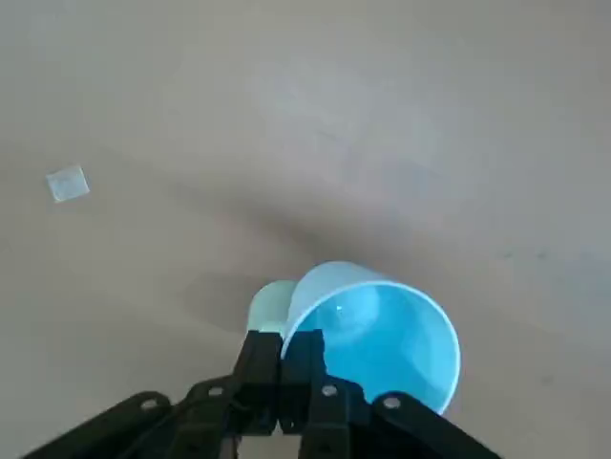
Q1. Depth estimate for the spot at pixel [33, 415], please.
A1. about 0.440 m

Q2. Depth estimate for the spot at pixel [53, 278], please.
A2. about 0.407 m

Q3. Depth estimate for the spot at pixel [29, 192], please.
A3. about 0.391 m

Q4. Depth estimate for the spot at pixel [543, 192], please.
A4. about 0.355 m

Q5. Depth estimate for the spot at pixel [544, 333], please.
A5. about 0.380 m

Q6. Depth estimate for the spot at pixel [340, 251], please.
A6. about 0.379 m

